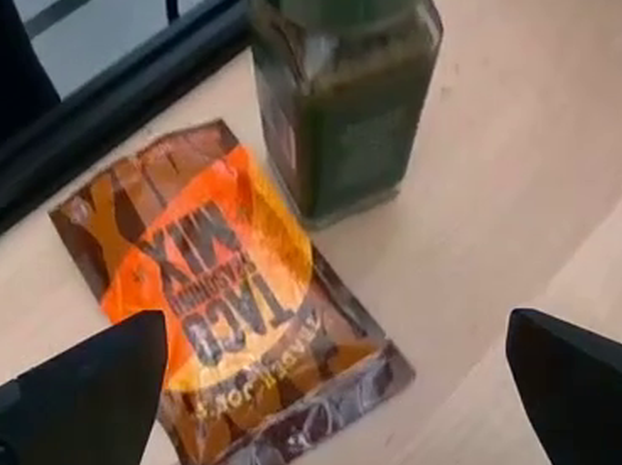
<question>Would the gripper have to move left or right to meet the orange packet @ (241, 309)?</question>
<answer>left</answer>
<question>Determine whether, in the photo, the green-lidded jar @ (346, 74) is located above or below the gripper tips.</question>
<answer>above</answer>
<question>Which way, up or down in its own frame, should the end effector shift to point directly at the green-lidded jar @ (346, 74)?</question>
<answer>up</answer>
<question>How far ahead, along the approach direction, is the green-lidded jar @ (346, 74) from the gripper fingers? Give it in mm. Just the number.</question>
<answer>41</answer>
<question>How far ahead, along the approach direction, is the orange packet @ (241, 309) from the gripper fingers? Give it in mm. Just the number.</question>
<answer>68</answer>
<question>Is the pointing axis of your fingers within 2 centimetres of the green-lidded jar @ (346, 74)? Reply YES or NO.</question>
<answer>NO</answer>
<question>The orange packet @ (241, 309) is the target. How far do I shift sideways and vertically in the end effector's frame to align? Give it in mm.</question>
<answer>23 left and 27 down</answer>
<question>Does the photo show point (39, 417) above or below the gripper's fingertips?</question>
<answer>below</answer>
